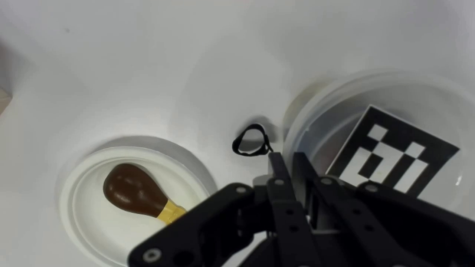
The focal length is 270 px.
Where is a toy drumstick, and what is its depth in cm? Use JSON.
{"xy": [135, 190], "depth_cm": 25.5}
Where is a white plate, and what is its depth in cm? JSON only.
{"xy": [67, 200], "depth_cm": 26.0}
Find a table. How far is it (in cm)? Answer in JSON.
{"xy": [148, 74], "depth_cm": 23.0}
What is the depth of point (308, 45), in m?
0.217
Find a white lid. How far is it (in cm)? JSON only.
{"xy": [106, 230], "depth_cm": 28.4}
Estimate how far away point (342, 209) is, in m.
0.099
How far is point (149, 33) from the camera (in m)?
0.218
